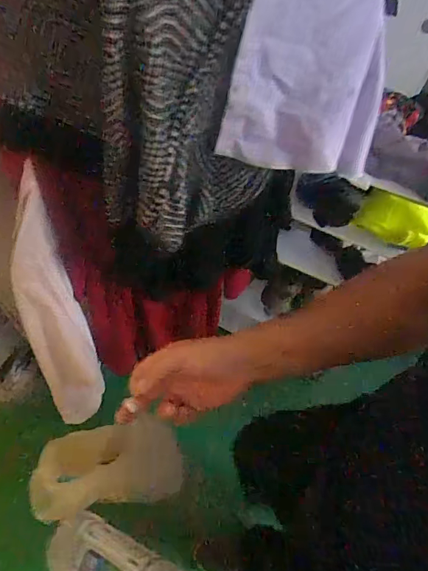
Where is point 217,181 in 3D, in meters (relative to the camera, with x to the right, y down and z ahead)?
(0.005, -0.160, 0.634)

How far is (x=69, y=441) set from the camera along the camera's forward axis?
0.75 metres

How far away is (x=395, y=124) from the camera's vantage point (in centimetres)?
90.7

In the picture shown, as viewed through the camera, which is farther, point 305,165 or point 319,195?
point 319,195

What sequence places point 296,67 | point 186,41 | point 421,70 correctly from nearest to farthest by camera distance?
1. point 186,41
2. point 296,67
3. point 421,70

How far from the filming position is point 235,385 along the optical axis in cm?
50.6

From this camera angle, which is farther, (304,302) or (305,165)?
(304,302)

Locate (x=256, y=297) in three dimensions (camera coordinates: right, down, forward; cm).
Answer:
(12.2, 3.5, 119.3)

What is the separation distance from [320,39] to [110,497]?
0.78 meters

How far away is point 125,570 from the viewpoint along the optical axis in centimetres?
38.3

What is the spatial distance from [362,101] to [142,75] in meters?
0.32

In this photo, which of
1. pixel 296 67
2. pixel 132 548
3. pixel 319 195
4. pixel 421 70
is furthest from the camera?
pixel 421 70

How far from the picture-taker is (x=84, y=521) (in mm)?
426

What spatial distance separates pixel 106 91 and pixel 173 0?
0.12 metres

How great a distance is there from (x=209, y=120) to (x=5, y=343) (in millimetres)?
965

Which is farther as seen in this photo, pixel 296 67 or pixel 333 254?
pixel 333 254

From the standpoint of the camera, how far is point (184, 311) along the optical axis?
3.831ft

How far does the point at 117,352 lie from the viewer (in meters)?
1.14

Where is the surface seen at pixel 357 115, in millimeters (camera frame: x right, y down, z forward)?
(211, -250, 608)

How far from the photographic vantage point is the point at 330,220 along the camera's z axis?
1.02m

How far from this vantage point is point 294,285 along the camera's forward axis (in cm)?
119.5

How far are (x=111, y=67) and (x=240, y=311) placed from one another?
84.2 cm

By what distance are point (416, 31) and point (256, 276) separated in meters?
0.73
